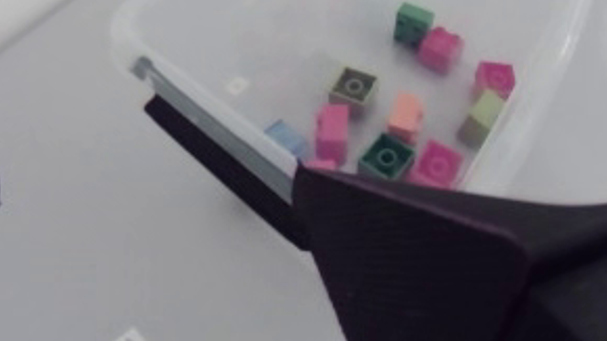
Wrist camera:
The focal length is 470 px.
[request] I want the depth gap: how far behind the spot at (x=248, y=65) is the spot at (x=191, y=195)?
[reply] approximately 54 millimetres
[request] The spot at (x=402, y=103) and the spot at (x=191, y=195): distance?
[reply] approximately 173 millimetres
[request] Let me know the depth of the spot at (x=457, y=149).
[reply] approximately 365 millimetres
